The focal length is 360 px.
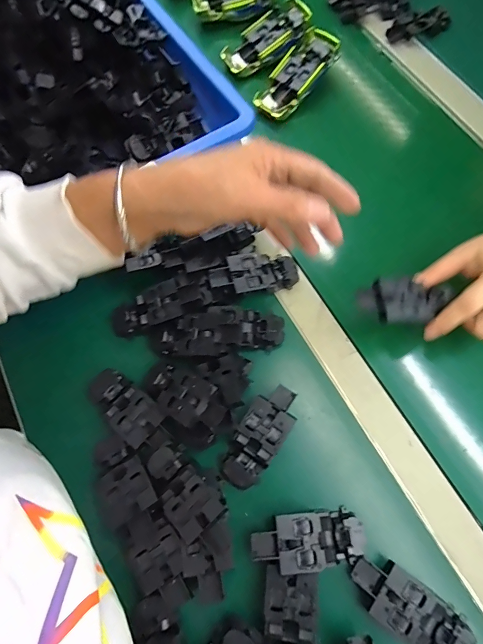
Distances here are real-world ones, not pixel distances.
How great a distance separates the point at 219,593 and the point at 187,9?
0.820m

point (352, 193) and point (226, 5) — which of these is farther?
point (226, 5)

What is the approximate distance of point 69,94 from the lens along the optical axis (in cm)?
41.4

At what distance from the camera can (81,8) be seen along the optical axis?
1.171 ft

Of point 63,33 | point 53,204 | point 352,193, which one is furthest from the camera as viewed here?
point 63,33

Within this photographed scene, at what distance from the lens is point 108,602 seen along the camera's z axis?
257mm

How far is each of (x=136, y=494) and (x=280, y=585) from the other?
14.5 cm

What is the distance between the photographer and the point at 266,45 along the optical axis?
1.726 feet

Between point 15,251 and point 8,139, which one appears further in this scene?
point 8,139

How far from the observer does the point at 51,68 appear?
0.419m

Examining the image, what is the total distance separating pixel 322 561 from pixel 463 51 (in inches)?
30.17

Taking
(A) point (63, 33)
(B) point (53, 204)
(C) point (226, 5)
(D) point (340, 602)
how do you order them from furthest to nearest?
(C) point (226, 5) → (A) point (63, 33) → (D) point (340, 602) → (B) point (53, 204)

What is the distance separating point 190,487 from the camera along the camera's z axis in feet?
1.031

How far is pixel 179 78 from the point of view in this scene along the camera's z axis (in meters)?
0.463

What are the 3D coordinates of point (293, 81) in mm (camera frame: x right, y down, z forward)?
(72, -329, 498)

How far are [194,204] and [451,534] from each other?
1.178 feet

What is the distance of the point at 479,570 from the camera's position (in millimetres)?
323

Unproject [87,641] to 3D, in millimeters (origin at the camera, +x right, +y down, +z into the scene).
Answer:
(-87, 180, 205)

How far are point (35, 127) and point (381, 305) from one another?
1.422 ft

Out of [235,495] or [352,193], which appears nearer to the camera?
[352,193]

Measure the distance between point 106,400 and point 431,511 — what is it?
32.3 centimetres

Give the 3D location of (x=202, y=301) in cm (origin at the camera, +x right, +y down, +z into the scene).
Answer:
(-4.1, -2.2, 38.3)

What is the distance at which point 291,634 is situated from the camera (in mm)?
286
